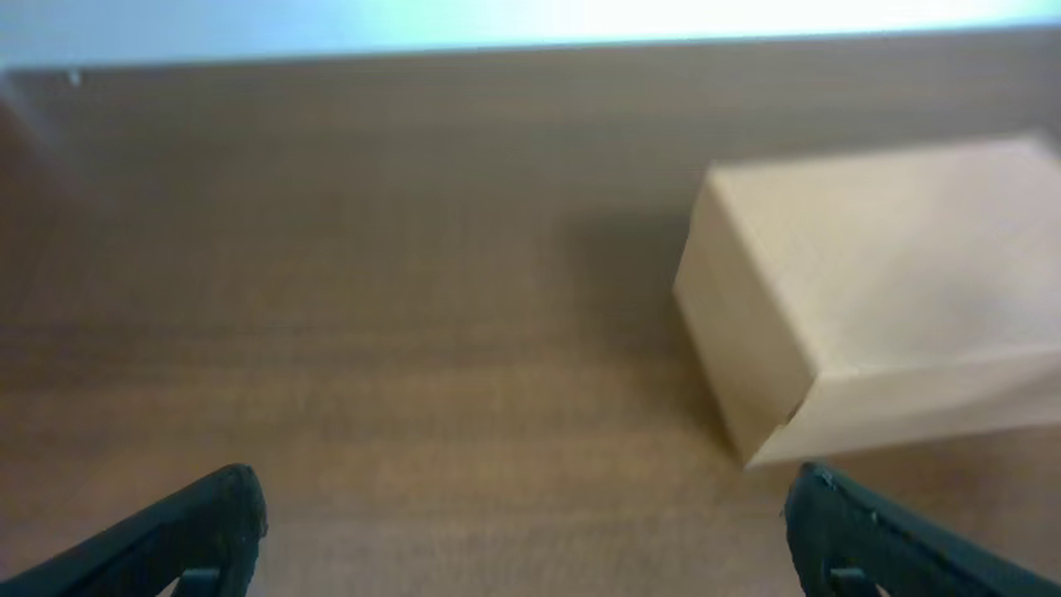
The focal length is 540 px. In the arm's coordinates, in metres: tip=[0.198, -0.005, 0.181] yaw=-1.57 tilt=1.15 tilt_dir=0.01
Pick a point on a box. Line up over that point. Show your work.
Box: pixel (867, 287)
Where the gripper would land: below the image
Error right in the image ~ 0.153 m
Error up in the image ~ 0.129 m
Image right, in the arm's axes = (cos(yaw), sin(yaw)) = (cos(-1.57), sin(-1.57)) = (0.001, -1.000)
Image up, in the arm's axes = (-sin(yaw), cos(yaw)) = (1.000, 0.001)
Move = error right * image right + error up * image up = 0.153 * (0.001, -1.000) + 0.129 * (1.000, 0.001) = (0.129, -0.153) m
Target = tip + move = (0.198, -0.005) + (0.129, -0.153) = (0.327, -0.158) m
Distance to move = sqrt(0.129**2 + (-0.153)**2) = 0.200 m
Lined up before moving (within 0.02 m)? 0.200 >= 0.02, so no
